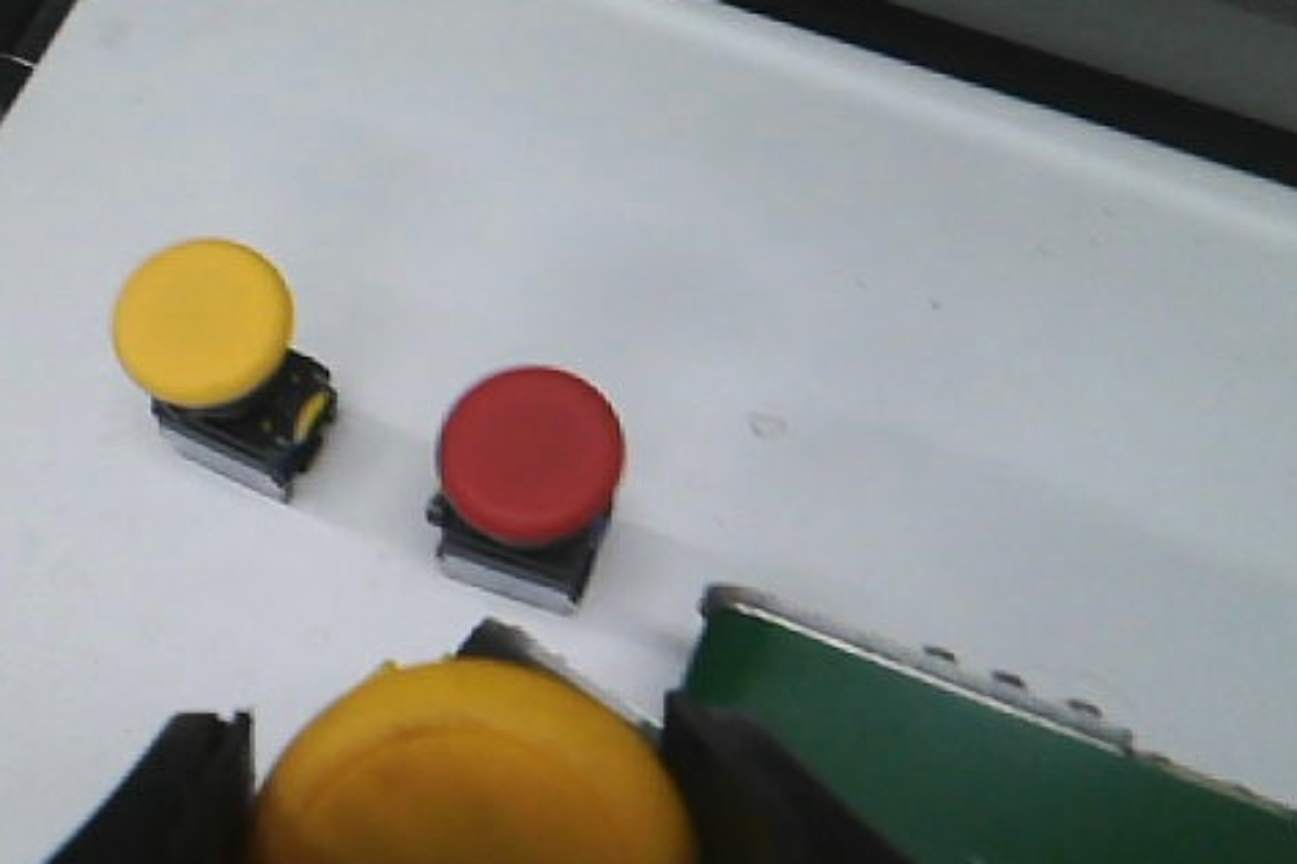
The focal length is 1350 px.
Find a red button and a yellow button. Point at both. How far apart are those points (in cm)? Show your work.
Red button: pixel (533, 445), depth ≈ 27.1 cm
Yellow button: pixel (204, 314), depth ≈ 28.3 cm
Offset across the image ≈ 7.4 cm
Depth offset = 28.3 − 27.1 = 1.2 cm
Total distance = √(offset across the image² + depth offset²) = √(7.4² + 1.2²) = 7.5 cm
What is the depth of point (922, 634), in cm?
33.2
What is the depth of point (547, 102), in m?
0.383
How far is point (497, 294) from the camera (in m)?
0.365
